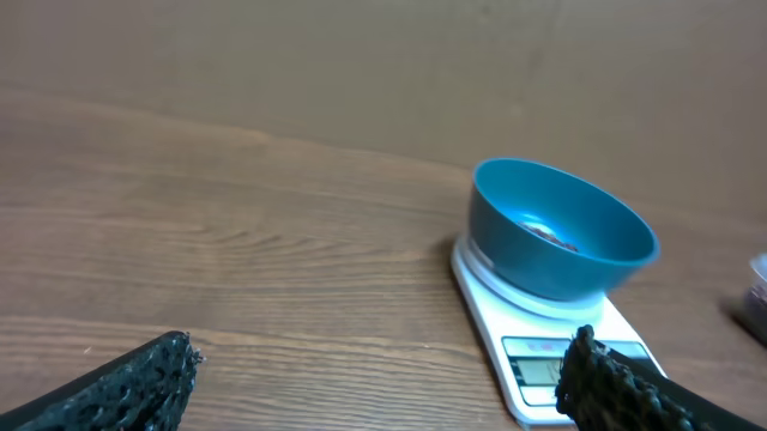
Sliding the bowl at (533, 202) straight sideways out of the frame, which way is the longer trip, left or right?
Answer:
left
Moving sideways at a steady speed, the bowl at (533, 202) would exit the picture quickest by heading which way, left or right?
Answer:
right
